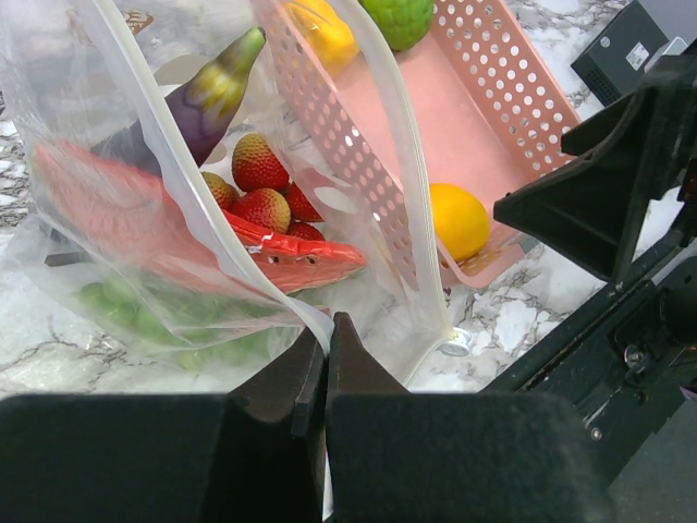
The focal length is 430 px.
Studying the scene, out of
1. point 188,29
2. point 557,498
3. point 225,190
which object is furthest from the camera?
point 188,29

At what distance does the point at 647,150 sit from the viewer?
6.45 inches

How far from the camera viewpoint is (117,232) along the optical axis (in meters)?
0.211

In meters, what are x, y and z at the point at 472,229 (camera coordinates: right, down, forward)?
(0.098, -0.031, 0.348)

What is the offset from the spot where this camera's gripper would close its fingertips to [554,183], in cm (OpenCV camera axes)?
(11.0, -6.1, 6.6)

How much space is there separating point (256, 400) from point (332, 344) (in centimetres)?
3.7

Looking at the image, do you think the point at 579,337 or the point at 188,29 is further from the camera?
the point at 579,337

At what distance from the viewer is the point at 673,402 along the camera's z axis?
1.529ft

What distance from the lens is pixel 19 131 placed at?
0.936ft

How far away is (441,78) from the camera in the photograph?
44.6 centimetres

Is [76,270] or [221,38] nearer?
[76,270]

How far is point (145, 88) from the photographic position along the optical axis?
0.094m

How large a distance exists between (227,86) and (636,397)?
494 mm

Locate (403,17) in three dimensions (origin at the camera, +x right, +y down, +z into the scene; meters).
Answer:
(0.046, -0.221, 0.375)

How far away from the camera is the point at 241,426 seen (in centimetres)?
4.0

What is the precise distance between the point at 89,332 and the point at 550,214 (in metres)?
0.302

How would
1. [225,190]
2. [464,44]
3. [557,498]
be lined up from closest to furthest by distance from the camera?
[557,498]
[225,190]
[464,44]

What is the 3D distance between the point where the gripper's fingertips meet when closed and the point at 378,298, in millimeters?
224

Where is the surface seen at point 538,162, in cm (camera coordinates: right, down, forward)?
(19.2, -10.7, 43.7)

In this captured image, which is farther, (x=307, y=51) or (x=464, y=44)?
(x=464, y=44)

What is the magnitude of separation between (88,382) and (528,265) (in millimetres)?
399

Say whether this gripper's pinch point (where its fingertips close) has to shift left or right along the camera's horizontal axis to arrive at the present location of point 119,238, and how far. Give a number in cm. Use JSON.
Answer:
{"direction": "left", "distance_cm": 11.0}

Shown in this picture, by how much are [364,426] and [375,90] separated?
1.385 ft

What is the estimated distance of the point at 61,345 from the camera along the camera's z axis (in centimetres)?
28.2

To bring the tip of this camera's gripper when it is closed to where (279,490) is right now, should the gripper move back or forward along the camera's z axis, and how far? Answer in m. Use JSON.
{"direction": "back", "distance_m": 0.093}

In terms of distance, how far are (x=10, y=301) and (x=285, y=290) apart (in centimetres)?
19.4

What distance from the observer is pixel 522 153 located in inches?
17.52
